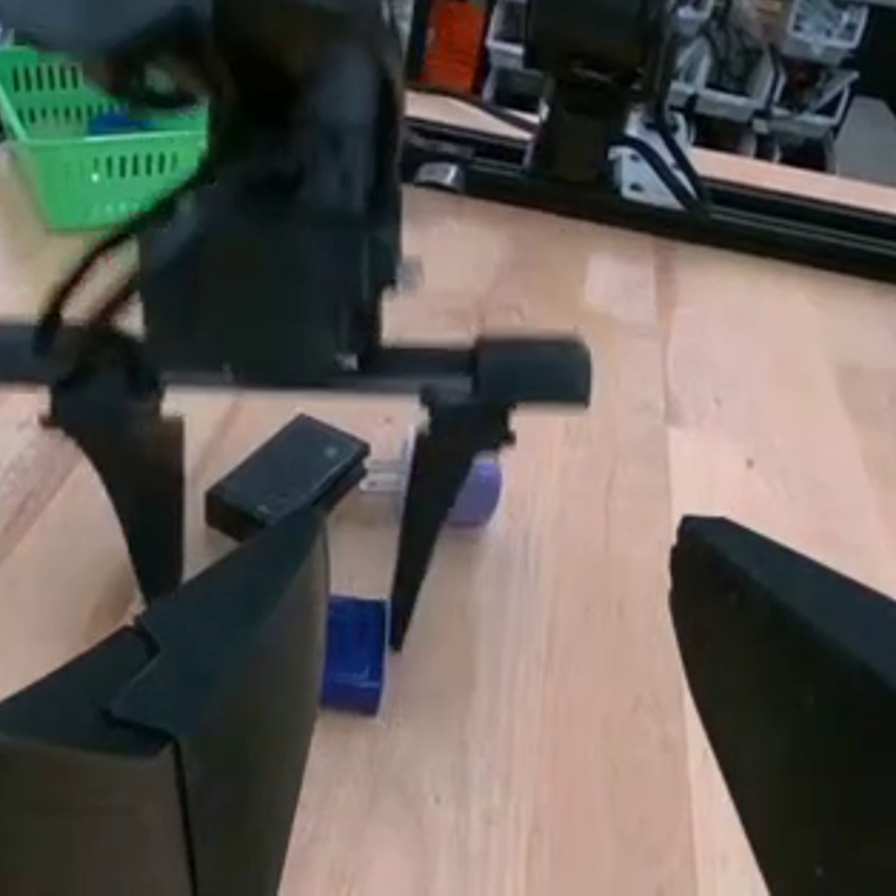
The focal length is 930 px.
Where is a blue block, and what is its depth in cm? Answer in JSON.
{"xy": [355, 614], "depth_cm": 29.5}
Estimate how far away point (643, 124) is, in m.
0.620
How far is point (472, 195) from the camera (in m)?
0.607
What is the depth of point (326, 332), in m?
0.219
